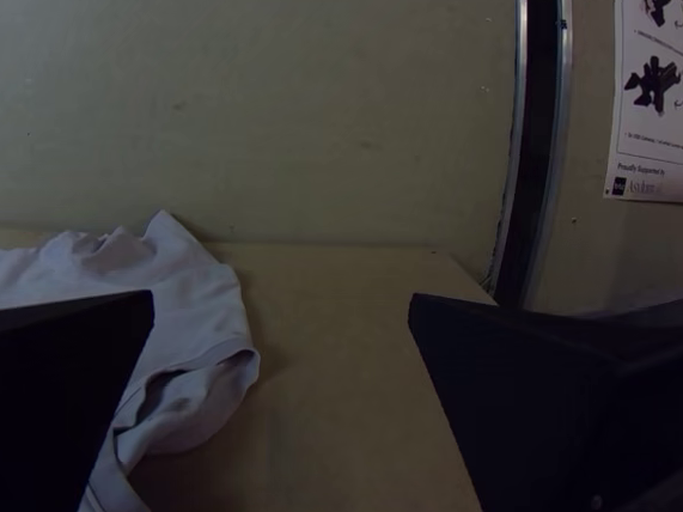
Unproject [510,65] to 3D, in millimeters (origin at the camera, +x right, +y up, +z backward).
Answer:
(265, 275, -537)

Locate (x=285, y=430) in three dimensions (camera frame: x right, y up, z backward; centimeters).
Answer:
(-3.4, -11.7, -25.5)

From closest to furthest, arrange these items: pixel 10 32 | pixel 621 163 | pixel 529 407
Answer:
pixel 529 407
pixel 10 32
pixel 621 163

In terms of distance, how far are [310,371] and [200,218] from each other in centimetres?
32.3

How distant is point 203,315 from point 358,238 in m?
0.289

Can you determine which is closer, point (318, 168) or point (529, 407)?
point (529, 407)

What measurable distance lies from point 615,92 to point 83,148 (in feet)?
2.863

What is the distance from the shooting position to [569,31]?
1.654ft

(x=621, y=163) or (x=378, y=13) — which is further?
(x=621, y=163)

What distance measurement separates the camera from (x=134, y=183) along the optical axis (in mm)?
517

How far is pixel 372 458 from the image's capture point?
0.238 metres

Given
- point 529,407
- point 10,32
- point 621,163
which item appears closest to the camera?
point 529,407

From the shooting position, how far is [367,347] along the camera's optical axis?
1.166 feet

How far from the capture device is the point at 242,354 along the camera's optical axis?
11.86 inches

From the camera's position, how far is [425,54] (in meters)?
0.514

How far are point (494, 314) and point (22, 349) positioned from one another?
0.285ft

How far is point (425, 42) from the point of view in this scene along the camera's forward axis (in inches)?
20.01

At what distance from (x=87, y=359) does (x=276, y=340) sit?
0.941 feet

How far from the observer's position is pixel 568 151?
0.589 meters

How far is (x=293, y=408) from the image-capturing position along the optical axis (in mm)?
276

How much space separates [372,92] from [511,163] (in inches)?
9.63

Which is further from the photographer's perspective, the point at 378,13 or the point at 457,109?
the point at 457,109

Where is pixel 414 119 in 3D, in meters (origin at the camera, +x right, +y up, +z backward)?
(0.105, 0.187, -0.546)
